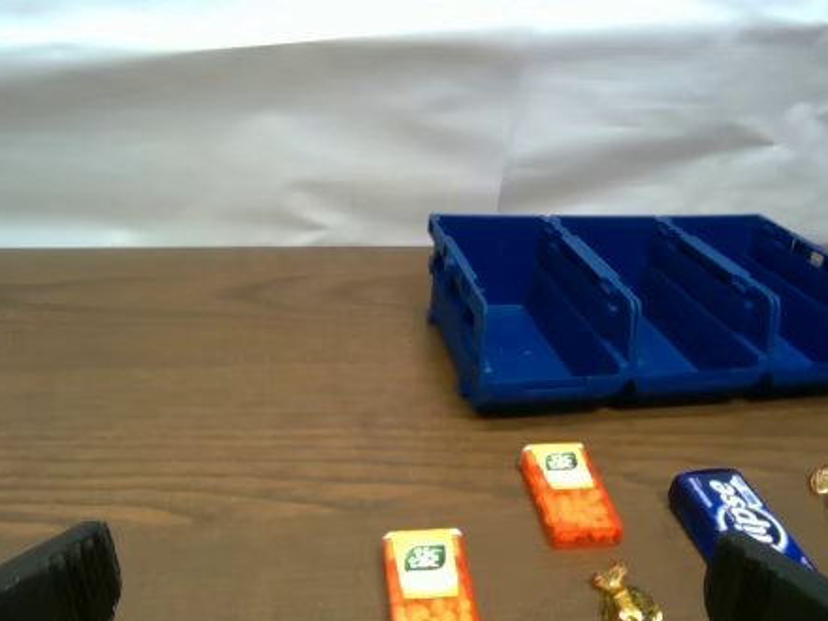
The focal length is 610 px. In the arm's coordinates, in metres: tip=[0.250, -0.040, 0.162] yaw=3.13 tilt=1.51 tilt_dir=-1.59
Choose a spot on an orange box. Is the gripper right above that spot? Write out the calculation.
Orange box: pixel (431, 593)
Going straight down, the gripper lands: below the image
Offset right in the image ≈ 0.019 m
Offset up in the image ≈ 0.113 m
Image right, in the arm's axes = (cos(yaw), sin(yaw)) = (cos(3.13), sin(3.13)) = (-1.000, 0.012)
Image up, in the arm's axes = (-sin(yaw), cos(yaw)) = (-0.012, -1.000)
Move = offset right · image right + offset up · image up = 0.019 · (-1.000, 0.012) + 0.113 · (-0.012, -1.000) = (-0.020, -0.113) m
Target = tip + move = (0.250, -0.040) + (-0.020, -0.113) = (0.230, -0.153) m
Length of the move = √((-0.020)² + (-0.113)²) = 0.115 m
Lined up (within 0.02 m)? 0.115 ≥ 0.02, so no
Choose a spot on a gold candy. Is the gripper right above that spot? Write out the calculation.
Gold candy: pixel (631, 610)
Going straight down, the gripper lands: below the image
Offset right in the image ≈ 0.110 m
Offset up in the image ≈ 0.116 m
Image right, in the arm's axes = (cos(yaw), sin(yaw)) = (cos(3.13), sin(3.13)) = (-1.000, 0.012)
Image up, in the arm's axes = (-sin(yaw), cos(yaw)) = (-0.012, -1.000)
Move = offset right · image right + offset up · image up = 0.110 · (-1.000, 0.012) + 0.116 · (-0.012, -1.000) = (-0.111, -0.115) m
Target = tip + move = (0.250, -0.040) + (-0.111, -0.115) = (0.139, -0.155) m
Length of the move = √((-0.111)² + (-0.115)²) = 0.160 m
Lined up (within 0.02 m)? 0.160 ≥ 0.02, so no
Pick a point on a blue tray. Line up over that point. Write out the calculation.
Blue tray: pixel (597, 309)
Going straight down, the gripper lands: below the image
Offset right in the image ≈ 0.121 m
Offset up in the image ≈ 0.304 m
Image right, in the arm's axes = (cos(yaw), sin(yaw)) = (cos(3.13), sin(3.13)) = (-1.000, 0.012)
Image up, in the arm's axes = (-sin(yaw), cos(yaw)) = (-0.012, -1.000)
Move = offset right · image right + offset up · image up = 0.121 · (-1.000, 0.012) + 0.304 · (-0.012, -1.000) = (-0.125, -0.303) m
Target = tip + move = (0.250, -0.040) + (-0.125, -0.303) = (0.125, -0.343) m
Length of the move = √((-0.125)² + (-0.303)²) = 0.328 m
Lined up before moving (within 0.02 m)? 0.328 ≥ 0.02, so no
